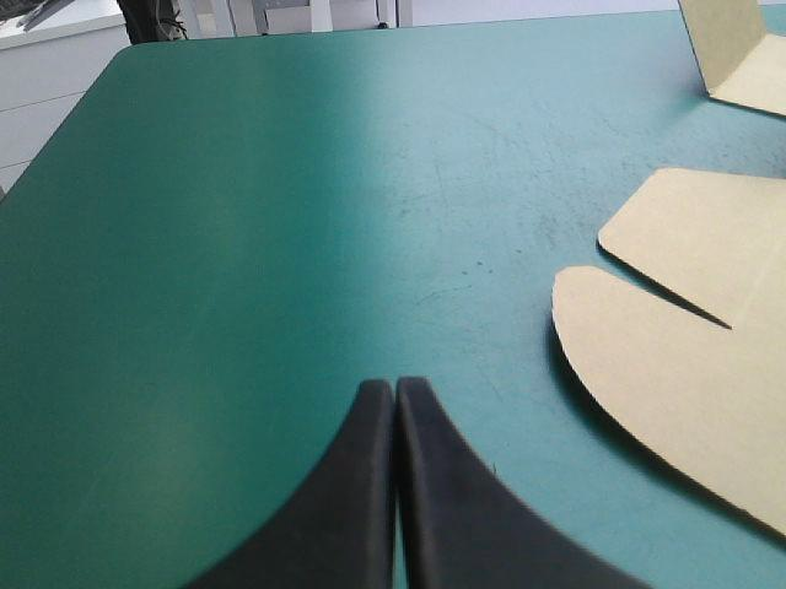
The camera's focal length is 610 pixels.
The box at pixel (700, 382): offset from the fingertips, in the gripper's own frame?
16.3 cm to the right, 9.9 cm down and 17.5 cm forward

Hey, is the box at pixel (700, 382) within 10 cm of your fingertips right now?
no

